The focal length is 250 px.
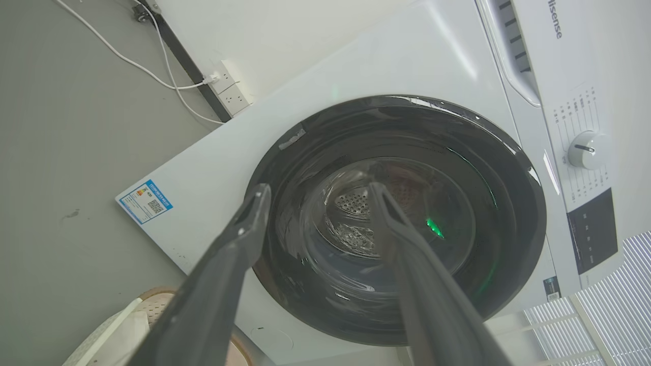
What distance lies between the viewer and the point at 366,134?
14.93 inches

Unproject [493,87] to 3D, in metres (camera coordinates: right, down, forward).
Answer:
(0.242, -0.127, 0.357)

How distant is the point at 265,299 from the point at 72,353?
0.338 meters

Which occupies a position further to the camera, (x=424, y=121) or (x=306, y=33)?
(x=306, y=33)

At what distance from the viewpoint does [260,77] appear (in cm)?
103.0

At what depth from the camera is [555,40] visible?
32.9 centimetres

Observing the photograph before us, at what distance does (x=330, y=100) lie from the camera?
0.385 meters

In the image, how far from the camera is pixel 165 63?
88.4cm

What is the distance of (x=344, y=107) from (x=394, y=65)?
9.2 cm

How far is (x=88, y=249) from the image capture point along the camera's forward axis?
45.6 centimetres

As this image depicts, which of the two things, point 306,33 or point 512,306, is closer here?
point 512,306

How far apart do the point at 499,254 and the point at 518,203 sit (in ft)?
0.324

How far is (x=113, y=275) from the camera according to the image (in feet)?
1.552

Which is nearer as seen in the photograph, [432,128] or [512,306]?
[432,128]

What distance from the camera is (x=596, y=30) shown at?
12.68 inches

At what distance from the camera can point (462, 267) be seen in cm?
45.8

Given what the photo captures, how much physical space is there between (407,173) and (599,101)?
1.012 ft

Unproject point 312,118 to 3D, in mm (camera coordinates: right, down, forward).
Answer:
(-19, -85, 373)

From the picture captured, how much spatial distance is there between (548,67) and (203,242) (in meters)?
0.683

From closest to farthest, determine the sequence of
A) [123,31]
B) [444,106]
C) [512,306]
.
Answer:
[444,106], [512,306], [123,31]

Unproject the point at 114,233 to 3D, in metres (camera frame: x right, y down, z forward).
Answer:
(-0.440, 0.123, 0.509)

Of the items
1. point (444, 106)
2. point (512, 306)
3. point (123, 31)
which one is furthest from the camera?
point (123, 31)

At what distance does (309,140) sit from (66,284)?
48.5 centimetres
